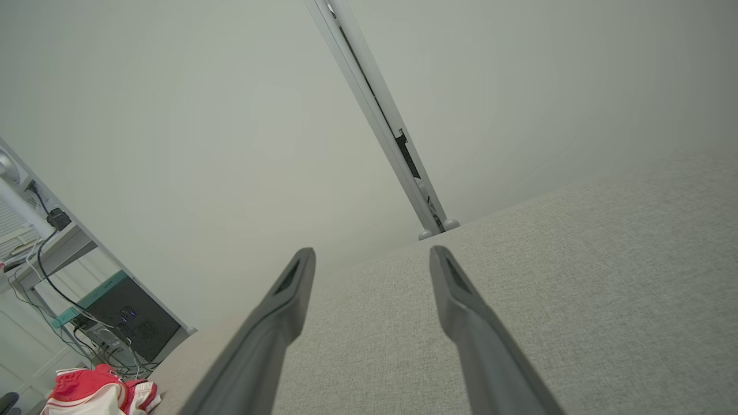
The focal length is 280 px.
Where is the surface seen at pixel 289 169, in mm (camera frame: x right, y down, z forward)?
(-207, -153, 729)

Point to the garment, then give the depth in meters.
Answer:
[98,394], 0.410 meters

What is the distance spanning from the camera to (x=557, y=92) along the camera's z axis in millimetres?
575

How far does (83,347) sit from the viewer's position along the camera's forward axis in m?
1.32

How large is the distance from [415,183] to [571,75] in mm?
381

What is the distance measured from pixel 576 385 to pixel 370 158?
0.59m

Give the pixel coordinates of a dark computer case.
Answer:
[124,323]

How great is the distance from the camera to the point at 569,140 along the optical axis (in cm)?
61.4

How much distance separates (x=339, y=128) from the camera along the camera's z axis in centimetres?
66.8

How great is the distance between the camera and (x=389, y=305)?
348 millimetres

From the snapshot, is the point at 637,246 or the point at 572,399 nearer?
the point at 572,399

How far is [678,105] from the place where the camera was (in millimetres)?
546

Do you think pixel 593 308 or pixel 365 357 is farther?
pixel 365 357

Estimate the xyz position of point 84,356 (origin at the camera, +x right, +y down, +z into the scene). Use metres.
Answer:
(-1.376, 0.620, 1.305)

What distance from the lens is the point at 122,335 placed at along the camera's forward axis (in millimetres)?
1554

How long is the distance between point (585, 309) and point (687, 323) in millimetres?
59

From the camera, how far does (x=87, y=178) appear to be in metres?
0.82

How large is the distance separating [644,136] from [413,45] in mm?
527

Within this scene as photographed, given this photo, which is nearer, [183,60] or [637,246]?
[637,246]
